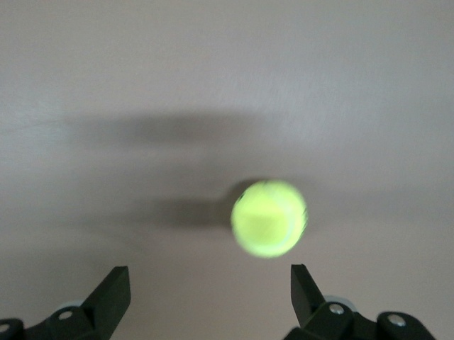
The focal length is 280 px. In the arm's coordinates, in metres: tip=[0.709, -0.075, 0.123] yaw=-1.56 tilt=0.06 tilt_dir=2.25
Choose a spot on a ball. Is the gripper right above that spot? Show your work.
Ball: at (269, 218)
Spot straight below the gripper: (223, 208)
Offset right in the picture ≈ 0.043 m
Offset up in the picture ≈ 0.009 m, after correcting for the viewing angle (in raw pixels, the point is below the landing spot)
Picture right, in the arm's axes = (cos(yaw), sin(yaw)) = (cos(-1.56), sin(-1.56)) = (0.011, -1.000)
Picture up, in the arm's axes = (-sin(yaw), cos(yaw)) = (1.000, 0.011)
Move = offset right × picture right + offset up × picture up = 0.043 × (0.011, -1.000) + 0.009 × (1.000, 0.011) = (0.009, -0.043) m
Goal = tip + move = (0.709, -0.075) + (0.009, -0.043) = (0.718, -0.118) m
Length of the move = √(0.009² + (-0.043)²) = 0.044 m
Lined up (within 0.02 m)? 0.044 ≥ 0.02, so no
